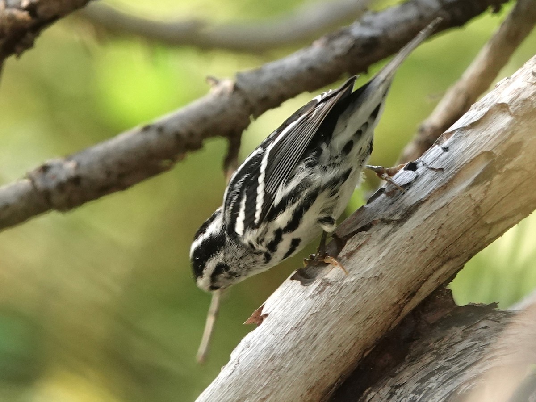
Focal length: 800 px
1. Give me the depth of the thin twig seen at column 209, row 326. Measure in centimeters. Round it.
29
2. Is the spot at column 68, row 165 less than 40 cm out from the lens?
Yes
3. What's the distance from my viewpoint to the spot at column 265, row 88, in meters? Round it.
0.33
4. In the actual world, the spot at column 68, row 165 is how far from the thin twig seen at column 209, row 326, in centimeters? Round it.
9
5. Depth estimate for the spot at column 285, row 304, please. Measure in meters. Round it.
0.24
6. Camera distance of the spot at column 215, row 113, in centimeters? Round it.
32
